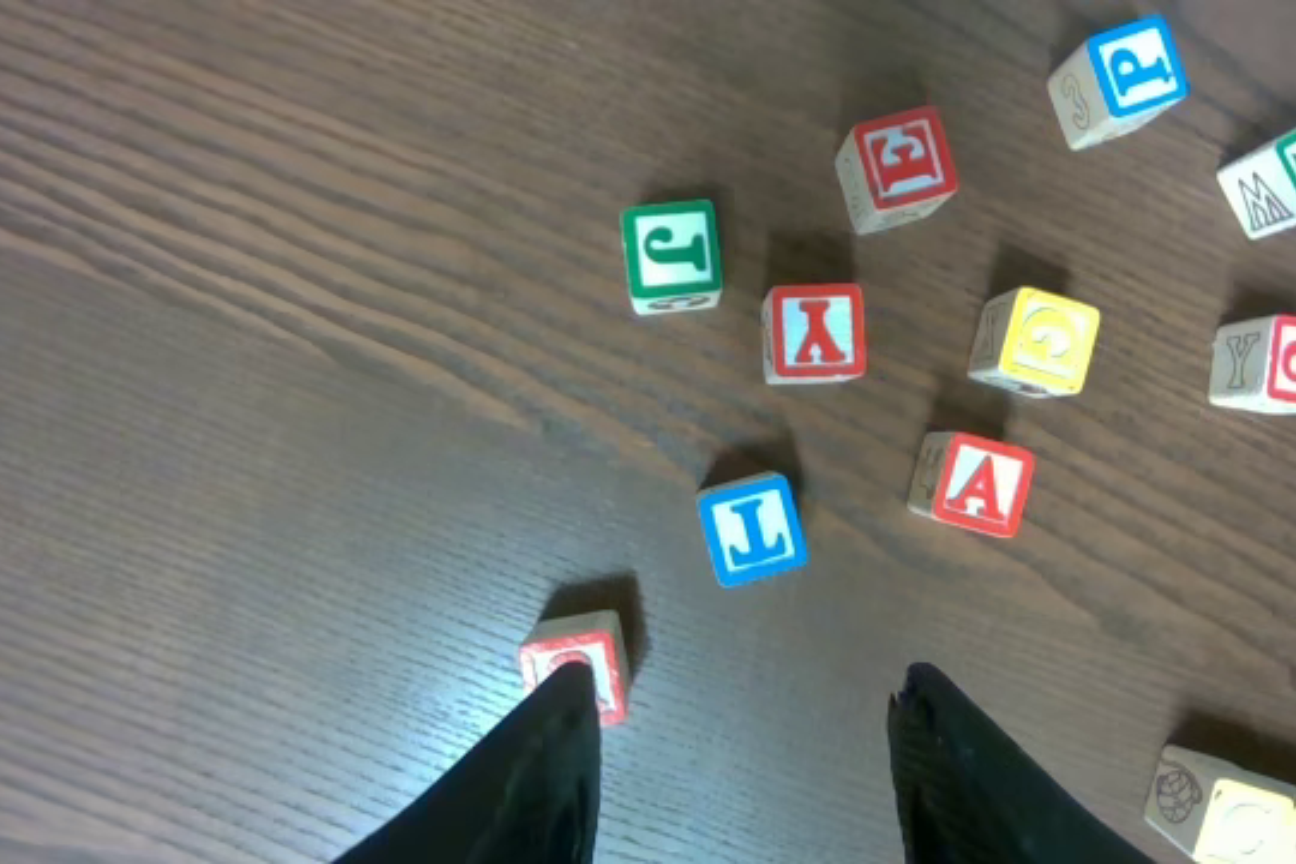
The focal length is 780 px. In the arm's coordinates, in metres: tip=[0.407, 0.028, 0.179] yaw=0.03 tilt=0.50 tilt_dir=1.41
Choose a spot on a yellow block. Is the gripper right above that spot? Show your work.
Yellow block: pixel (1052, 327)
Where the gripper would land: (683, 543)
Error right in the picture ≈ 0.121 m
Error up in the picture ≈ 0.075 m
Picture right, in the arm's axes = (cos(yaw), sin(yaw)) = (cos(0.03), sin(0.03)) = (1.000, 0.030)
Picture up, in the arm's axes = (-sin(yaw), cos(yaw)) = (-0.030, 1.000)
Move = error right × picture right + error up × picture up = 0.121 × (1.000, 0.030) + 0.075 × (-0.030, 1.000) = (0.119, 0.079) m
Goal = tip + move = (0.407, 0.028) + (0.119, 0.079) = (0.526, 0.107) m
Length of the move = √(0.119² + 0.079²) = 0.143 m
Lined up (within 0.02 m)? 0.143 ≥ 0.02, so no
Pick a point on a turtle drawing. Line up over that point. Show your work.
Turtle drawing: pixel (1179, 793)
Where the gripper would land: (683, 543)
Error right in the picture ≈ 0.179 m
Error up in the picture ≈ -0.088 m
Picture right, in the arm's axes = (cos(yaw), sin(yaw)) = (cos(0.03), sin(0.03)) = (1.000, 0.030)
Picture up, in the arm's axes = (-sin(yaw), cos(yaw)) = (-0.030, 1.000)
Move = error right × picture right + error up × picture up = 0.179 × (1.000, 0.030) + (-0.088) × (-0.030, 1.000) = (0.182, -0.083) m
Goal = tip + move = (0.407, 0.028) + (0.182, -0.083) = (0.589, -0.055) m
Length of the move = √(0.182² + (-0.083)²) = 0.200 m
Already lined up (within 0.02 m)? 0.200 ≥ 0.02, so no
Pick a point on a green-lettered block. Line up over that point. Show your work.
Green-lettered block: pixel (668, 229)
Where the gripper would land: (683, 543)
Error right in the picture ≈ -0.007 m
Error up in the picture ≈ 0.104 m
Picture right, in the arm's axes = (cos(yaw), sin(yaw)) = (cos(0.03), sin(0.03)) = (1.000, 0.030)
Picture up, in the arm's axes = (-sin(yaw), cos(yaw)) = (-0.030, 1.000)
Move = error right × picture right + error up × picture up = -0.007 × (1.000, 0.030) + 0.104 × (-0.030, 1.000) = (-0.010, 0.104) m
Goal = tip + move = (0.407, 0.028) + (-0.010, 0.104) = (0.397, 0.132) m
Length of the move = √((-0.010)² + 0.104²) = 0.104 m
Already lined up (within 0.02 m)? 0.104 ≥ 0.02, so no
